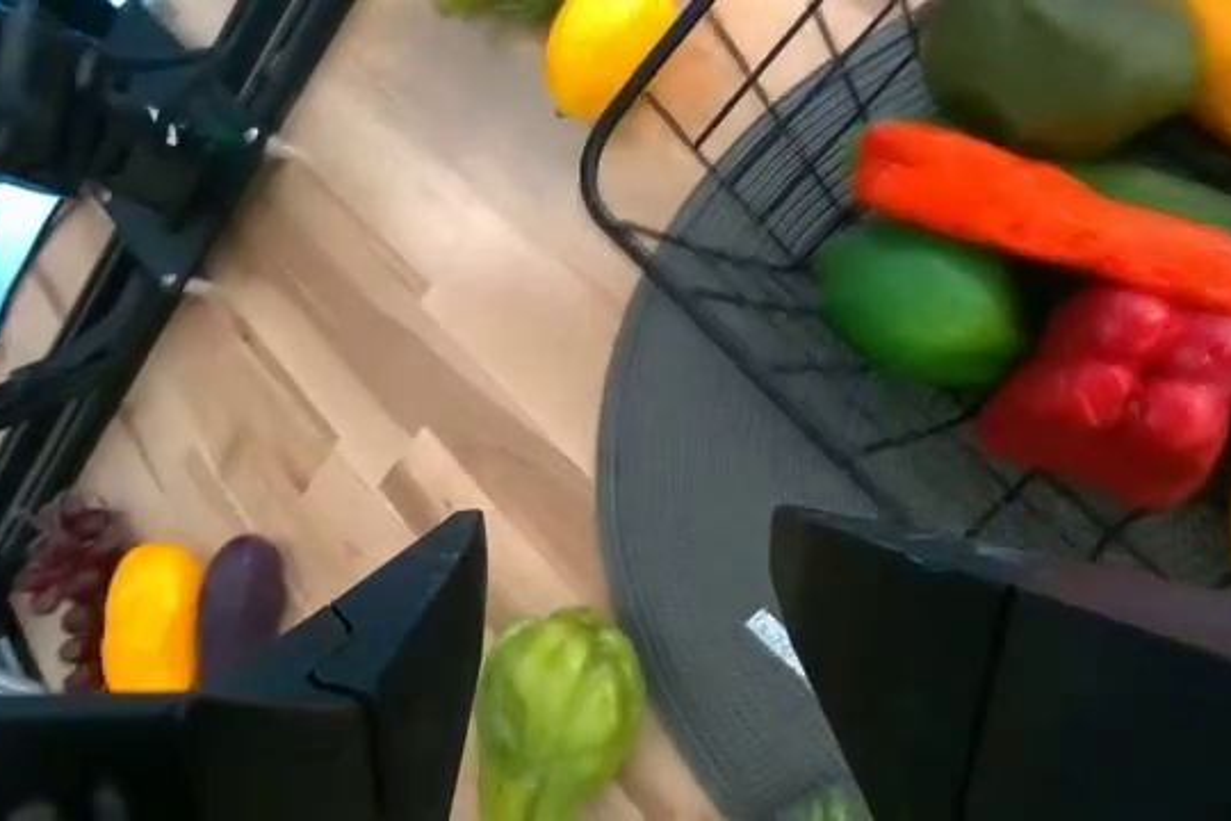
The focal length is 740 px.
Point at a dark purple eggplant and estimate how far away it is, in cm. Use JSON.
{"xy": [242, 596], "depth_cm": 39.1}
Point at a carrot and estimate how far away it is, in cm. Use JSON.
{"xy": [938, 179], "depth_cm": 21.8}
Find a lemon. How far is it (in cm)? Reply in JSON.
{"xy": [607, 33], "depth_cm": 31.4}
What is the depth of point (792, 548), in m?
0.098
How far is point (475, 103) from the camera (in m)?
0.391
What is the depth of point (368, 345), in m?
0.410
